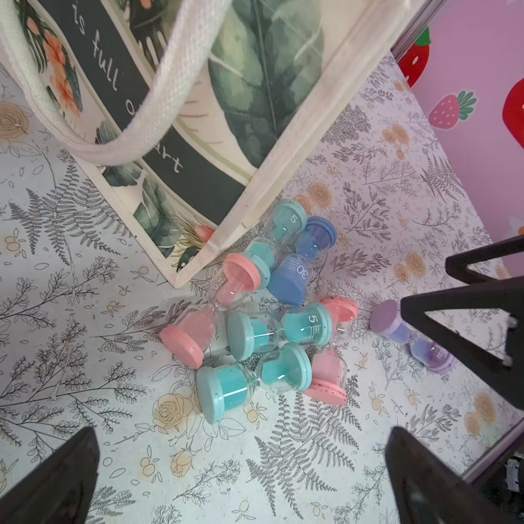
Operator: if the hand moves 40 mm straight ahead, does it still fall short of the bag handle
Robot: yes
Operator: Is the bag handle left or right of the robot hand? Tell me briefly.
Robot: That's left.
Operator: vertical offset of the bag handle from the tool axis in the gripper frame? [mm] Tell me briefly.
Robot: Estimate: 117 mm up.
